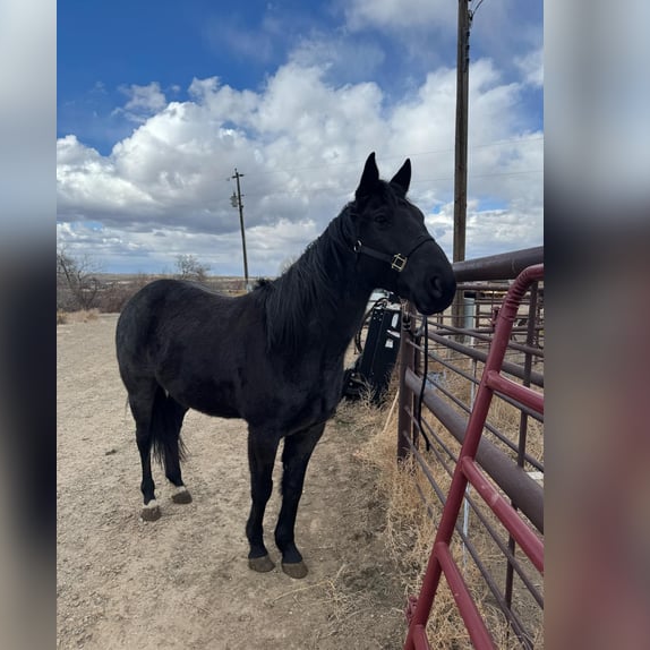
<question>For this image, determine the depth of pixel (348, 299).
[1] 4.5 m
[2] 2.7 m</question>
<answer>2</answer>
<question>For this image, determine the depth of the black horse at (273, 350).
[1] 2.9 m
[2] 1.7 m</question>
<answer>1</answer>
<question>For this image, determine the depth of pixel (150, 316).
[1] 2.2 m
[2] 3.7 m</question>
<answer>2</answer>
